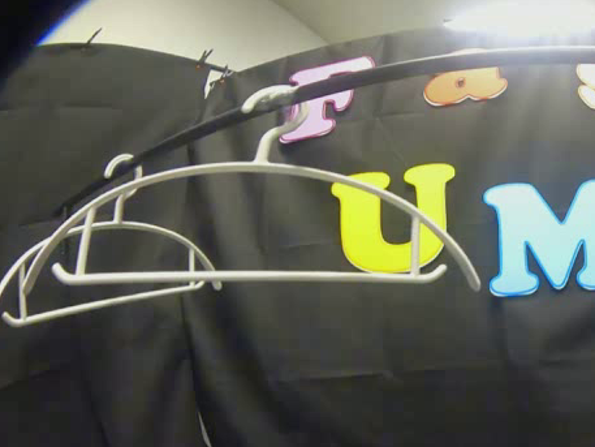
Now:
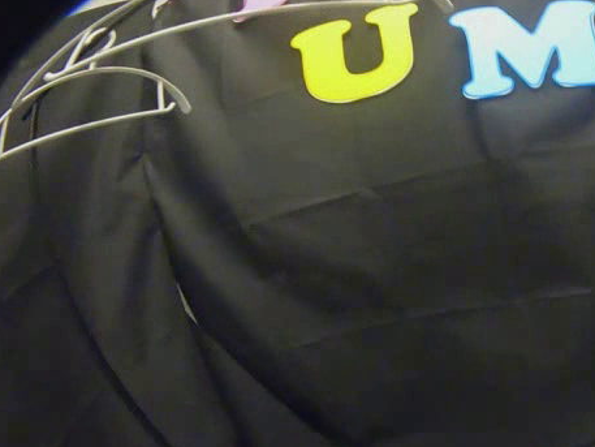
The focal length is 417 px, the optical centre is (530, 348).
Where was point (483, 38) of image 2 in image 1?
[514, 224]
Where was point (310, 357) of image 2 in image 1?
out of view
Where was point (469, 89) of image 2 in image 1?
[496, 284]
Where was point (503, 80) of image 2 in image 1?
[529, 277]
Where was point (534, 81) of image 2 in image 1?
[558, 281]
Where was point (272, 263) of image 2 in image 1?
[292, 421]
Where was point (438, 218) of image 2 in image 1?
[455, 411]
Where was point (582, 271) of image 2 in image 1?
out of view
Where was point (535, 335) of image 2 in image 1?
out of view
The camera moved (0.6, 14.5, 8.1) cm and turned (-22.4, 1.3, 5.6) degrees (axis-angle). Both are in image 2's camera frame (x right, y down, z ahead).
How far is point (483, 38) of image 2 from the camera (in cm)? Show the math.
Match in image 1: (514, 224)
Lens distortion: too large to triangulate
Depth ≈ 72.5 cm
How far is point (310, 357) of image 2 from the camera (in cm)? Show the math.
Match in image 1: out of view, so can't triangulate
Depth ≈ 107.1 cm
